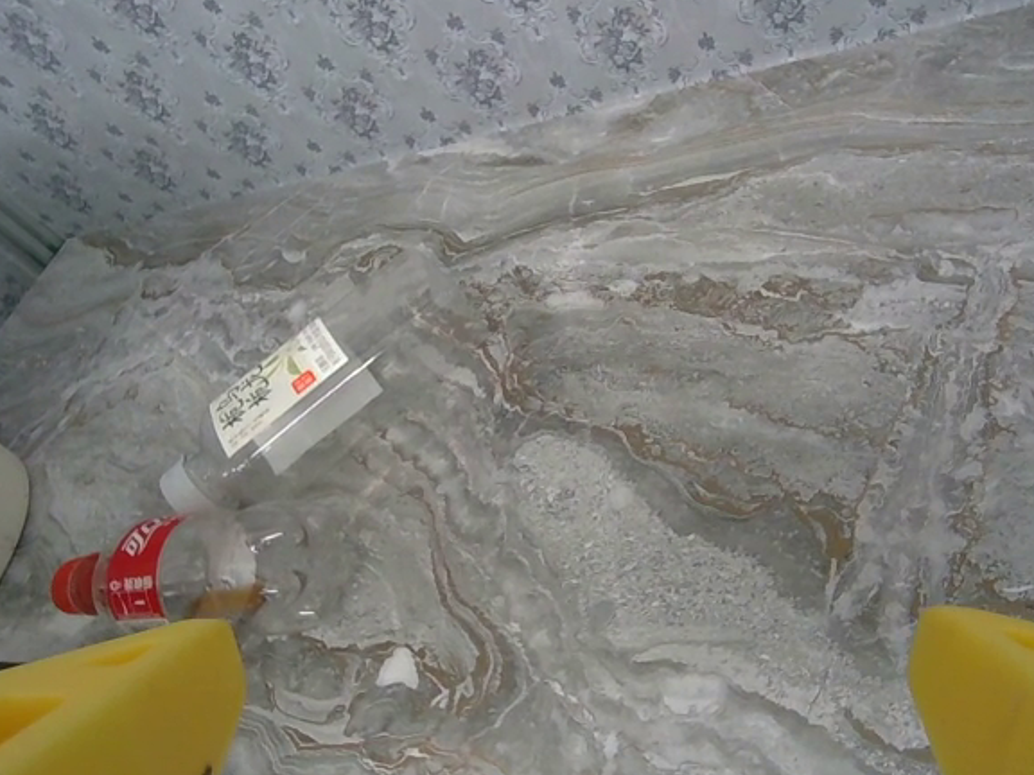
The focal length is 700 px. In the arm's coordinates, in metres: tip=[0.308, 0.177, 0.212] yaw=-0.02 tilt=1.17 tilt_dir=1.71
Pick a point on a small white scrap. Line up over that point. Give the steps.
Small white scrap: at (399, 670)
Going straight down, the gripper lands: below the picture
Gap right in the picture ~ -0.153 m
Gap up in the picture ~ 0.071 m
Picture right, in the arm's axes = (cos(yaw), sin(yaw)) = (cos(-0.02), sin(-0.02)) = (1.000, -0.020)
Picture up, in the arm's axes = (-sin(yaw), cos(yaw)) = (0.020, 1.000)
Move = gap right * picture right + gap up * picture up = -0.153 * (1.000, -0.020) + 0.071 * (0.020, 1.000) = (-0.152, 0.074) m
New position = tip + move = (0.308, 0.177) + (-0.152, 0.074) = (0.156, 0.251) m
Distance to move = sqrt((-0.152)**2 + 0.074**2) = 0.169 m
Lined up already (within 0.02 m)? 0.169 >= 0.02, so no
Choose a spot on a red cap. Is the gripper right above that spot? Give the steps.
Red cap: at (72, 592)
Going straight down, the gripper lands: below the picture
Gap right in the picture ~ -0.321 m
Gap up in the picture ~ 0.114 m
Picture right, in the arm's axes = (cos(yaw), sin(yaw)) = (cos(-0.02), sin(-0.02)) = (1.000, -0.020)
Picture up, in the arm's axes = (-sin(yaw), cos(yaw)) = (0.020, 1.000)
Move = gap right * picture right + gap up * picture up = -0.321 * (1.000, -0.020) + 0.114 * (0.020, 1.000) = (-0.319, 0.120) m
New position = tip + move = (0.308, 0.177) + (-0.319, 0.120) = (-0.011, 0.297) m
Distance to move = sqrt((-0.319)**2 + 0.120**2) = 0.341 m
Lined up (within 0.02 m)? 0.341 >= 0.02, so no
